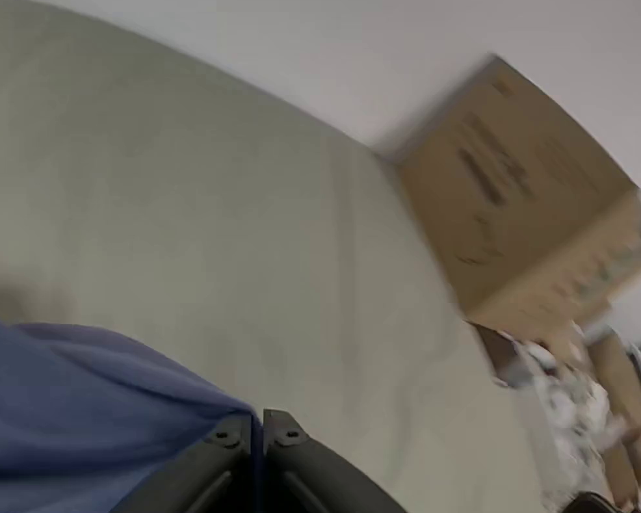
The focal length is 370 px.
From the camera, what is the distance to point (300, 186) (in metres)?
0.692

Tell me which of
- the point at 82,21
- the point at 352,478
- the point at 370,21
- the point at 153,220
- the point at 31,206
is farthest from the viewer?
the point at 370,21

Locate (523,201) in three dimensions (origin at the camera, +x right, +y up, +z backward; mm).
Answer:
(468, 125, -775)

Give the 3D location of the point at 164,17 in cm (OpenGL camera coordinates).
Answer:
(-33.0, 54.9, -67.5)

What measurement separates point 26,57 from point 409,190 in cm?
99.7

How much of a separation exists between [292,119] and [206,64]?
25.6 centimetres

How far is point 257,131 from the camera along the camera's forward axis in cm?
72.7

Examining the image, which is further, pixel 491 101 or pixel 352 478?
pixel 491 101

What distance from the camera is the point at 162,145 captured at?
19.91 inches

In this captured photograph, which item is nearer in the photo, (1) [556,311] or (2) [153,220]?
(2) [153,220]

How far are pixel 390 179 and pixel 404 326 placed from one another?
0.561m

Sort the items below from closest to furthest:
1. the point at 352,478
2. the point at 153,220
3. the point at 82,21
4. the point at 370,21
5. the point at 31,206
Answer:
the point at 352,478
the point at 31,206
the point at 153,220
the point at 82,21
the point at 370,21

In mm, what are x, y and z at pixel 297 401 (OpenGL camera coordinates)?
(-22, -160, -389)

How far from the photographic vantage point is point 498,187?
32.94 inches

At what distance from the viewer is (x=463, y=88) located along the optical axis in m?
0.999

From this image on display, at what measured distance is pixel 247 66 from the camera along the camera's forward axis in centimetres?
82.6

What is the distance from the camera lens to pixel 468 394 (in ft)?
2.105

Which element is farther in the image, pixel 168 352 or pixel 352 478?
pixel 168 352

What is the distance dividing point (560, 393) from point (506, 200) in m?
0.503

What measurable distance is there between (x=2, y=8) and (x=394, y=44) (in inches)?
37.10

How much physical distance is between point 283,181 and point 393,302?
0.293m

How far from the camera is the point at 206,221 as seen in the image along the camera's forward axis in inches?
18.44

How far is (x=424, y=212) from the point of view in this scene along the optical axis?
1006 millimetres
